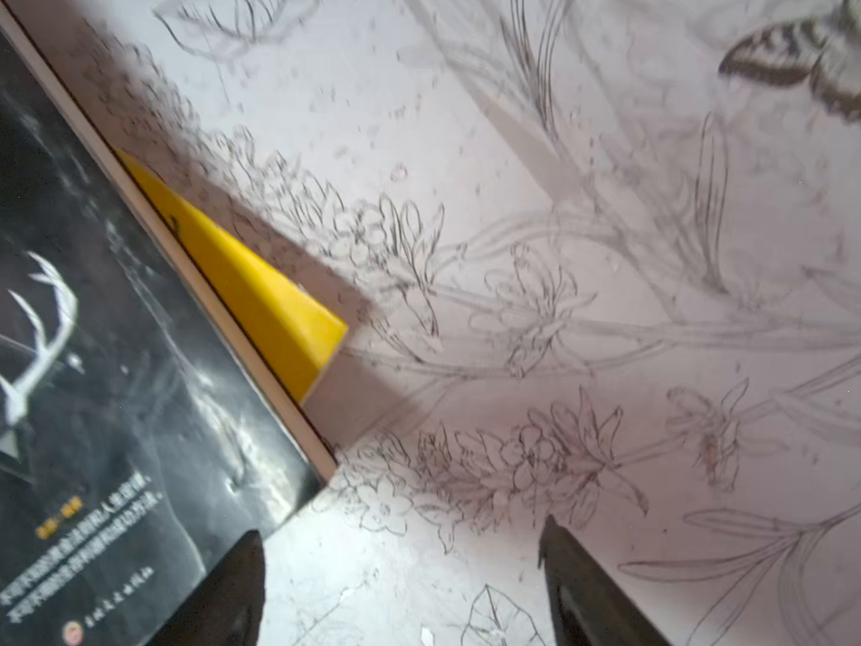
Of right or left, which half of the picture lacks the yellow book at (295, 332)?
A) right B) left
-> A
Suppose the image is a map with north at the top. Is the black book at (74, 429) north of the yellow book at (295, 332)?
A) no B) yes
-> A
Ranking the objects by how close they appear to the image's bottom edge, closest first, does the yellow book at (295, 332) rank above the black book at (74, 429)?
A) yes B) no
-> B
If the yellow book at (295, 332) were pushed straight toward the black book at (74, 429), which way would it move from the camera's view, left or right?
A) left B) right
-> A
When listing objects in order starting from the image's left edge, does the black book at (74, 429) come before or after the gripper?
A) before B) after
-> A
